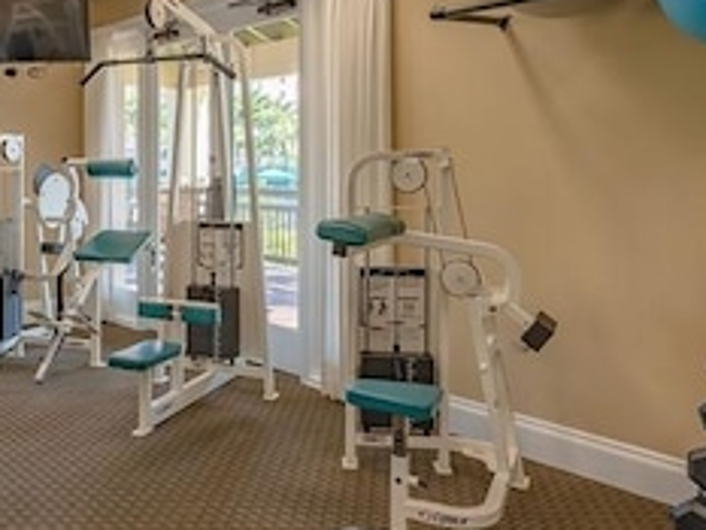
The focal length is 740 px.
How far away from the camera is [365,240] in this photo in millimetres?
2920

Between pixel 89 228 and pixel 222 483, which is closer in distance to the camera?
pixel 222 483

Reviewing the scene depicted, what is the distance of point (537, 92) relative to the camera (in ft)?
11.5

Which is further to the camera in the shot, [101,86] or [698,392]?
[101,86]

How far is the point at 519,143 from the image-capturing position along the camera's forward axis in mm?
3596

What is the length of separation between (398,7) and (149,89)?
2558 millimetres

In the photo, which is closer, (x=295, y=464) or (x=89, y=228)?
(x=295, y=464)

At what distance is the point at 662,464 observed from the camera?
335 centimetres

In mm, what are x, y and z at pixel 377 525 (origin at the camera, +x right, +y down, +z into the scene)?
(49, 958, 3034)

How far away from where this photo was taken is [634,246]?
3.32m

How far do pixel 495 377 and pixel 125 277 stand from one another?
404cm

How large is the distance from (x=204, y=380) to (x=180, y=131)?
1.46 meters

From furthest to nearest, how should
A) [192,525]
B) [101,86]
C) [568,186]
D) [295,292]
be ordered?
[101,86], [295,292], [568,186], [192,525]

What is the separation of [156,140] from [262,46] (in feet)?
4.13

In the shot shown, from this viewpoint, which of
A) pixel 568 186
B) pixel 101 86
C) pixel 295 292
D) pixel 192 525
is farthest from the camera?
pixel 101 86

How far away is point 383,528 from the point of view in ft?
9.85

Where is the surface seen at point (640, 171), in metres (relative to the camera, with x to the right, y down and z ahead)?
(1.13, -0.42, 3.26)

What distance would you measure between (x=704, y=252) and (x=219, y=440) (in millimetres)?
2314

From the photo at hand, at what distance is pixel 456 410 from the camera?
13.2 ft

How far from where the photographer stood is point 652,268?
10.8 ft

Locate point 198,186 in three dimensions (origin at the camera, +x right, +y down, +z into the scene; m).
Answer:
(-1.08, -0.55, 4.89)

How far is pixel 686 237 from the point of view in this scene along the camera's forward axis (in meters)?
3.18

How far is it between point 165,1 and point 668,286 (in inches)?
113
